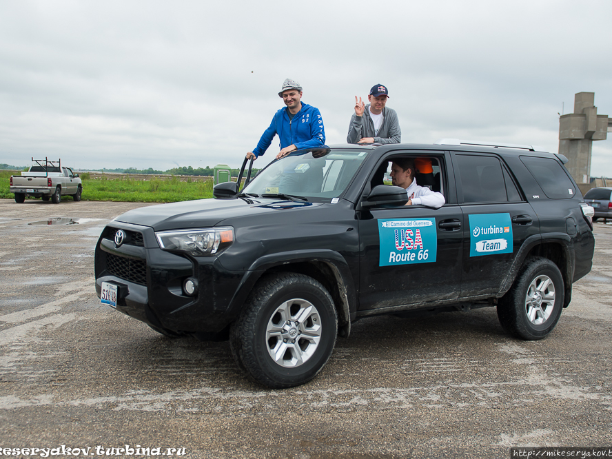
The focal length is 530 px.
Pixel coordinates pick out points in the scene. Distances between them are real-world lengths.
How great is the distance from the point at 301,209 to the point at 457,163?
171cm

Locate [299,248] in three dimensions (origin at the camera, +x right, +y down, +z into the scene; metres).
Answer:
(-0.04, 0.13, 3.65)

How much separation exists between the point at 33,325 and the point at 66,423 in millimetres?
2317

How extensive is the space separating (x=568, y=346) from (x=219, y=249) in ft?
11.2

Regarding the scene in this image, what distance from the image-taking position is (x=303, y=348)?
3.78m

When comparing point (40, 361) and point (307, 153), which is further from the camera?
point (307, 153)

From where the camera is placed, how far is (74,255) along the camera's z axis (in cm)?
952

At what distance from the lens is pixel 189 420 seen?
3169 mm

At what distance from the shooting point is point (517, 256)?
15.7 ft

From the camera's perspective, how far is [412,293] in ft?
14.0

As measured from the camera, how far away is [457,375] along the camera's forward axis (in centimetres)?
399

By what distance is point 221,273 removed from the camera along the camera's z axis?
3.40 m

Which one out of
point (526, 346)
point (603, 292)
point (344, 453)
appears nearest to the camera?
point (344, 453)

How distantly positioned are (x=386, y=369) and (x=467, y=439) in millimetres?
1150

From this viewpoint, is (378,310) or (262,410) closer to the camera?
(262,410)

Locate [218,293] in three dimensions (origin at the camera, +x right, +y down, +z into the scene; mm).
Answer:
(-555, 411, 3397)

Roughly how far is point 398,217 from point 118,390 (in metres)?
2.39

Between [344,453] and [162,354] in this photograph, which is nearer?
[344,453]

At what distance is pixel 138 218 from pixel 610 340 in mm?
4424

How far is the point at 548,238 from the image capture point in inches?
197

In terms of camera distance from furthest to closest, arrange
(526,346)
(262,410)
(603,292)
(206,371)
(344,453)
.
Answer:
(603,292), (526,346), (206,371), (262,410), (344,453)

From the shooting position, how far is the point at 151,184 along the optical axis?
4135 cm

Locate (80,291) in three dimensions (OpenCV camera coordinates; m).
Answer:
(-2.80, 0.77, 6.66)
